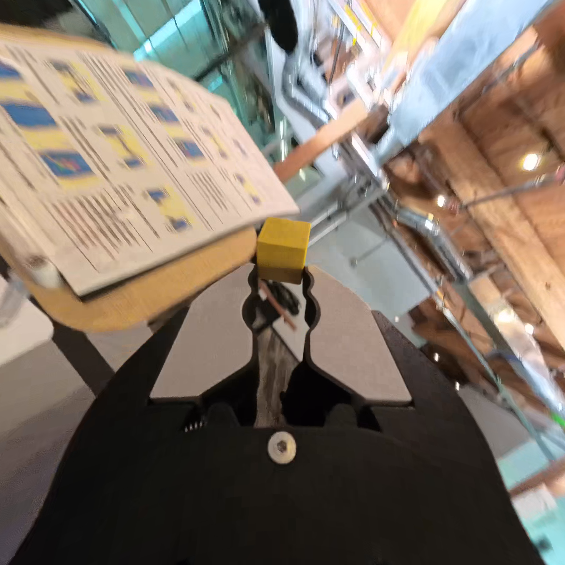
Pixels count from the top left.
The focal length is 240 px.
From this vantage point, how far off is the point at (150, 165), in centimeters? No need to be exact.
Approximately 28 centimeters.
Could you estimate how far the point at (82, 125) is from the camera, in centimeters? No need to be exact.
Approximately 25 centimeters.
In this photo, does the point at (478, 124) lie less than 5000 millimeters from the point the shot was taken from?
Yep.
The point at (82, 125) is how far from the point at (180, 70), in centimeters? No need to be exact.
Approximately 670 centimeters.
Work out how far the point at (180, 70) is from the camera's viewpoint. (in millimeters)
Approximately 4999 millimeters.
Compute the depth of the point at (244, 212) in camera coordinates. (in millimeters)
Approximately 338 millimeters.
